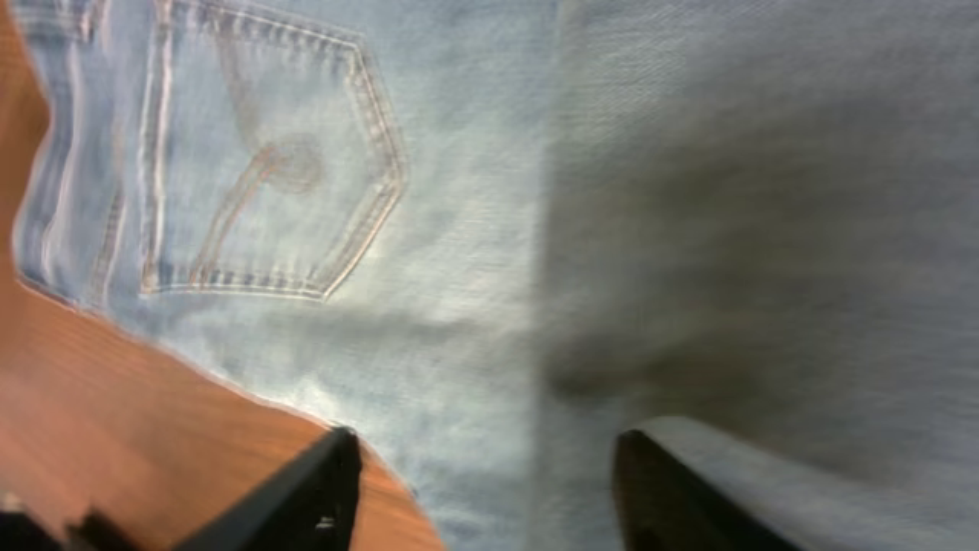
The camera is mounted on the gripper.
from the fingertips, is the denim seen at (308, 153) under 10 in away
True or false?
True.
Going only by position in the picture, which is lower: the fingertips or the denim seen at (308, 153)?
The fingertips.
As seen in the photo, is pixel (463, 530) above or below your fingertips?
Below.
